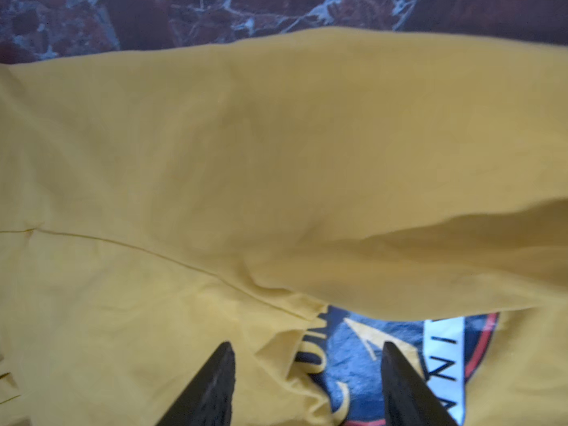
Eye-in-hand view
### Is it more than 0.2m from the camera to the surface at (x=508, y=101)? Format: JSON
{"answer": false}

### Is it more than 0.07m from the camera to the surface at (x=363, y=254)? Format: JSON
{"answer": true}

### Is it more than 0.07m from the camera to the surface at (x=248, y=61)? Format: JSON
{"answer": true}

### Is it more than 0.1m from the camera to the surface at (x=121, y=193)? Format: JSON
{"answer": true}

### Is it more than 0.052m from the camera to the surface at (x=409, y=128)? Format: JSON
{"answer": true}

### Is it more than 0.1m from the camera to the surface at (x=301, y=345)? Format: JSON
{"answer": true}

